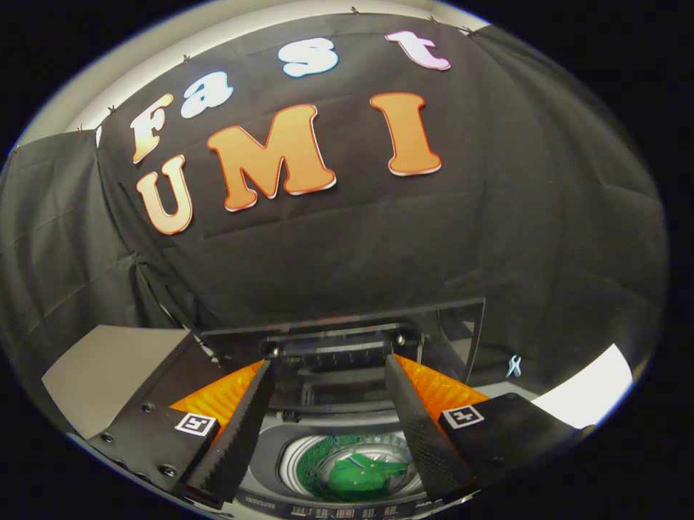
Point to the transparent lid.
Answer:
(436,328)

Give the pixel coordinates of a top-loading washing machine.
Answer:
(270, 451)

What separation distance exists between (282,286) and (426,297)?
1.716 feet

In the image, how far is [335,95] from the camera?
54.6cm

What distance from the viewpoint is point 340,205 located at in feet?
2.261

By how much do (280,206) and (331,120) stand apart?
349mm

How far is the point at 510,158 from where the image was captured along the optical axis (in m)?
0.571

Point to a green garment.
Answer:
(367, 473)

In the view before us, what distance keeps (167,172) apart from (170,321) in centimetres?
82.4

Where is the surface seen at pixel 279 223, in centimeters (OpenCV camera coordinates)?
(-21.3, -13.5, 72.6)

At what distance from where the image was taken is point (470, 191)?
63.8 cm

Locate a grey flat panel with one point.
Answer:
(110, 368)

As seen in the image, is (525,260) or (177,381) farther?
(525,260)

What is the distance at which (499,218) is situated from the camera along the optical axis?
659mm

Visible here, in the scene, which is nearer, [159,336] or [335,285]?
[159,336]

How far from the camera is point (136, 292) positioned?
77.9cm

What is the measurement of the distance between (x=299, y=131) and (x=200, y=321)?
1.150 m

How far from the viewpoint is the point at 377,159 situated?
0.624 meters

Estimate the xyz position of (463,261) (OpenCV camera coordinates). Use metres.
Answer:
(0.394, 0.000, 0.737)

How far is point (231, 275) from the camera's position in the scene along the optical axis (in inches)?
32.92
